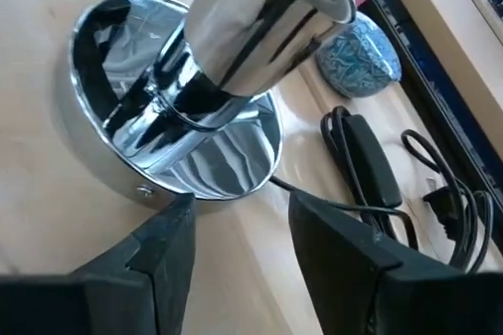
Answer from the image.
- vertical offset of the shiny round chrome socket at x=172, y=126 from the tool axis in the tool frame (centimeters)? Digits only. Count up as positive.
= +2.8
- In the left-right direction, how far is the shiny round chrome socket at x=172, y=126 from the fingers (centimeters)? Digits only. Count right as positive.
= -2.7
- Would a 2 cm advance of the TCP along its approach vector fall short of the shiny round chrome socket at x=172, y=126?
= No.
